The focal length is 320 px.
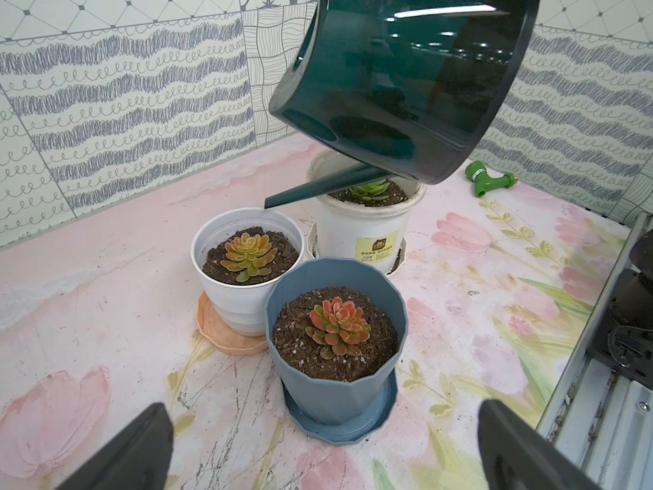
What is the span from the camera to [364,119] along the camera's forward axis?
241 millimetres

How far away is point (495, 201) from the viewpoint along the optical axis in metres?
0.660

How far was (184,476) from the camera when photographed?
325 millimetres

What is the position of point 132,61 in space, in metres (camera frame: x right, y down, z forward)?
(-0.338, -0.300, 0.554)

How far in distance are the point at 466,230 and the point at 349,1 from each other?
18.71 inches

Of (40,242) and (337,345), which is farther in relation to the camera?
(40,242)

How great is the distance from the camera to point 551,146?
71.0 centimetres

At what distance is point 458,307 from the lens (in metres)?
0.475

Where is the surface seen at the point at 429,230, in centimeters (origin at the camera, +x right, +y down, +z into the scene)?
(19.0, -2.6, 59.3)

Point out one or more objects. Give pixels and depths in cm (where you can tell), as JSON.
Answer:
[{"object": "green succulent", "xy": [370, 190]}, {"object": "blue pot", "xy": [337, 395], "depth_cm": 27.7}, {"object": "tall white labelled pot", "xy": [361, 236], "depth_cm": 43.1}, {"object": "yellow-green succulent", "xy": [247, 256], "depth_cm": 37.1}, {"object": "green hose connector", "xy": [488, 182], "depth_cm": 67.0}, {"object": "small white pot", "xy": [244, 301], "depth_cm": 34.7}]

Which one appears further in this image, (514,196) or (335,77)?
(514,196)

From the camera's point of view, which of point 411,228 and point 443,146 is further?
point 411,228

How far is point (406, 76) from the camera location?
218mm

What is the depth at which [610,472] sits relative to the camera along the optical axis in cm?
33.4

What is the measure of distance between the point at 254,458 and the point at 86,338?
27.2cm

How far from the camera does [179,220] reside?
594mm

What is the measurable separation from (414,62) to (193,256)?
28.1 cm

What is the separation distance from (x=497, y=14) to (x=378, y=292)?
0.242 m
